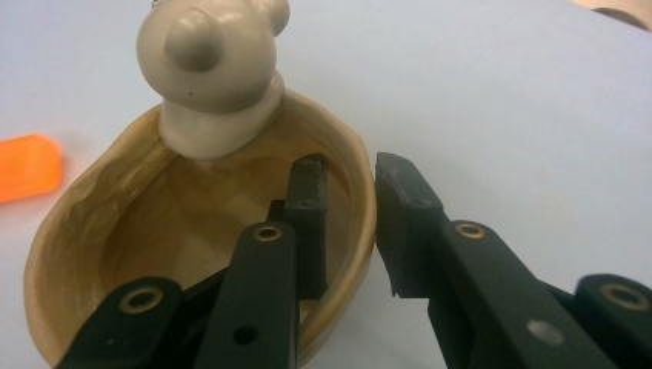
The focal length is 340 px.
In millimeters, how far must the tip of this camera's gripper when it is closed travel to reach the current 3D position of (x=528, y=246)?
89

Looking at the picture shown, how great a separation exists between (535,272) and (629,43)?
0.152 metres

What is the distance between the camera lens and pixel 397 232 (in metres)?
0.079

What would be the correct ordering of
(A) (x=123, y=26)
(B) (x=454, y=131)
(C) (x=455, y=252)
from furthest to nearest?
(A) (x=123, y=26), (B) (x=454, y=131), (C) (x=455, y=252)

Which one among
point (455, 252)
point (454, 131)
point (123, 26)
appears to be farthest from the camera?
point (123, 26)

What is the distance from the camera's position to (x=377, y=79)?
182 millimetres

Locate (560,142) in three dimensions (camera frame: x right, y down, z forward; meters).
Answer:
(0.117, -0.021, 0.166)

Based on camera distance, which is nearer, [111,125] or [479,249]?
[479,249]

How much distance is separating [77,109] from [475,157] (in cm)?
20.8

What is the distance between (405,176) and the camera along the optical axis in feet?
0.283

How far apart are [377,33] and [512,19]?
8.2cm

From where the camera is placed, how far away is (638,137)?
0.166 metres

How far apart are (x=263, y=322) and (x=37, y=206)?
164 millimetres

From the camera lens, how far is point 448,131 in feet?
0.555

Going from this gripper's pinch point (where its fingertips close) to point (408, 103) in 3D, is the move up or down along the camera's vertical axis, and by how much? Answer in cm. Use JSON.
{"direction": "up", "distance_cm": 4.9}

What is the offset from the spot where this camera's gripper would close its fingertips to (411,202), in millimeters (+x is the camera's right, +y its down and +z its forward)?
(10, -3, -38)

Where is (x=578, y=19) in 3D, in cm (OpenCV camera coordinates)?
(15.1, -9.8, 19.8)

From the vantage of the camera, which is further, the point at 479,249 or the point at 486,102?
the point at 486,102

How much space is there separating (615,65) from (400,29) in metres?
0.120

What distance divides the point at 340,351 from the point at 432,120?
0.117 metres

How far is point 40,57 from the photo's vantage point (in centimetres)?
19.1

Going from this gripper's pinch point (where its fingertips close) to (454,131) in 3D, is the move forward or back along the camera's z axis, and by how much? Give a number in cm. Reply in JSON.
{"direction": "forward", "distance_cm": 5.7}

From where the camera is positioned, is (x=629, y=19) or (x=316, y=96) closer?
(x=316, y=96)

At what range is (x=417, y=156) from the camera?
16.4cm

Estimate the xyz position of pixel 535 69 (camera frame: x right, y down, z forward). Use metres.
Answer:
(0.116, -0.063, 0.183)

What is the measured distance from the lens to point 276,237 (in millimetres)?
71

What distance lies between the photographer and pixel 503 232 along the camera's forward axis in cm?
14.8
